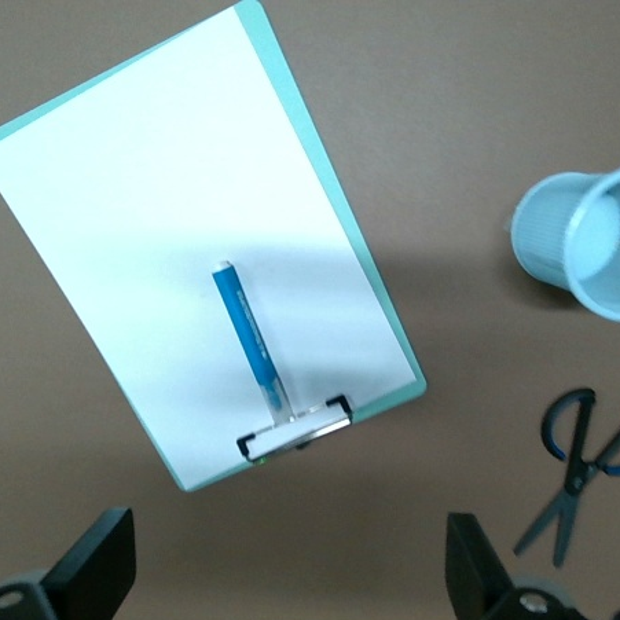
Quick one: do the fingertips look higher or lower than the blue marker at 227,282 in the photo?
Lower
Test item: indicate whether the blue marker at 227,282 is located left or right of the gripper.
Left
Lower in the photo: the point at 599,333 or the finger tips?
The finger tips
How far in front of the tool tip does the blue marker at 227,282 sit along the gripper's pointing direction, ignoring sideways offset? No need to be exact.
Approx. 0.23 metres
